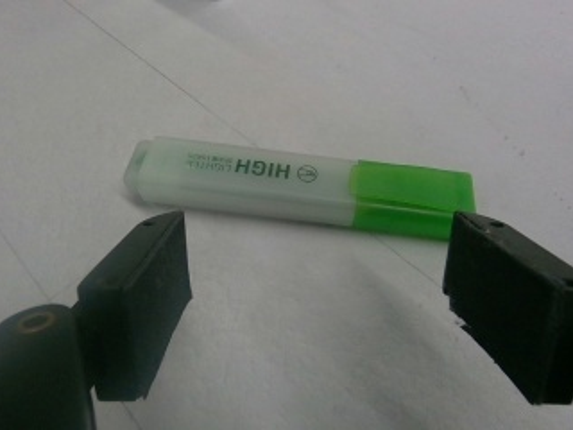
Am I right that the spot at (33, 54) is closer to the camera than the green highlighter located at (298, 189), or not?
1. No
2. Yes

1

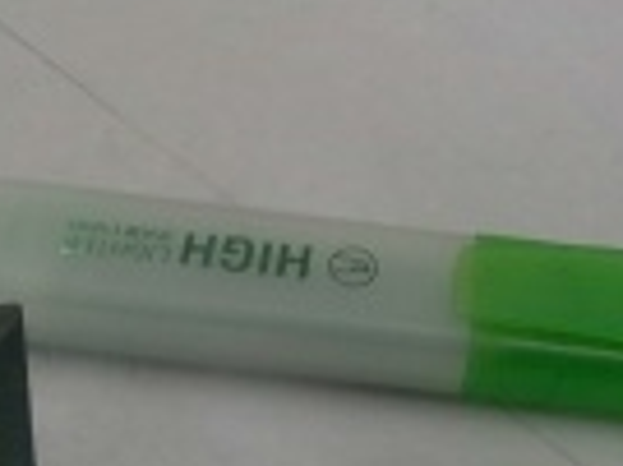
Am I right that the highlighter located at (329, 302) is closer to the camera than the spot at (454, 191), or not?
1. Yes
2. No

1

